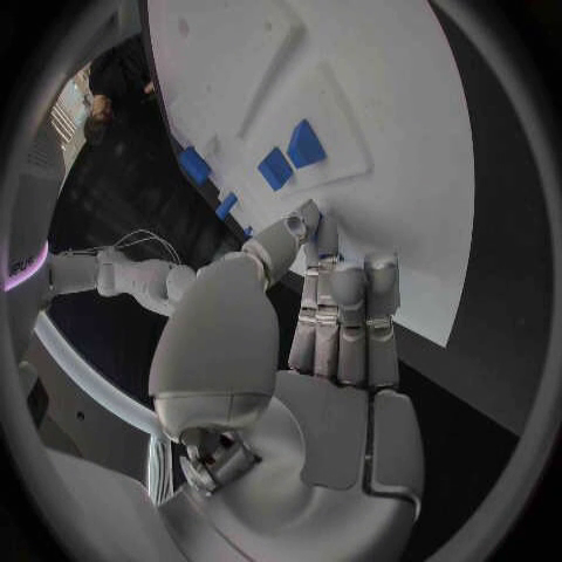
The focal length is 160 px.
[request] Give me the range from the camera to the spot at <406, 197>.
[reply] 69 millimeters.
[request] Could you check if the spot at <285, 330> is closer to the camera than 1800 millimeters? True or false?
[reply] True.
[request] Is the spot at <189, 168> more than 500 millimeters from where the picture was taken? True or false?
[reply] False.
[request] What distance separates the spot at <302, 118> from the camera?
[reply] 73 millimeters.
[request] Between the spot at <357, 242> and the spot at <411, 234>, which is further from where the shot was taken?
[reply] The spot at <357, 242>.
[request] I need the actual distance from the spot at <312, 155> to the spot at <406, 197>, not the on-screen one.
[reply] 57 millimeters.
